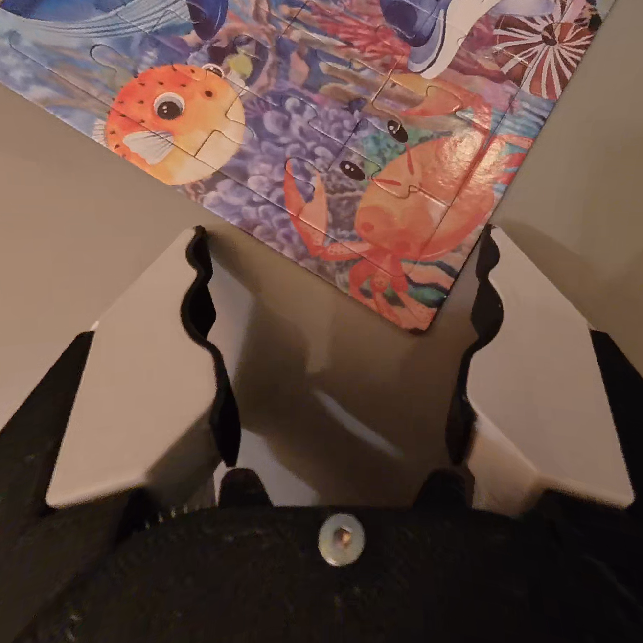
spatial distance the grey counter at (6, 207) to the orange crab at (408, 207) (cm) = 15.2
depth to the orange crab at (408, 207) (cm) = 14.3
the orange pufferfish at (169, 131) distance from viewpoint (cm) = 15.0
camera depth of the grey counter at (6, 207) (cm) = 15.3
the surface at (101, 82) z-depth (cm) = 15.3
the surface at (288, 114) observed depth (cm) = 14.7
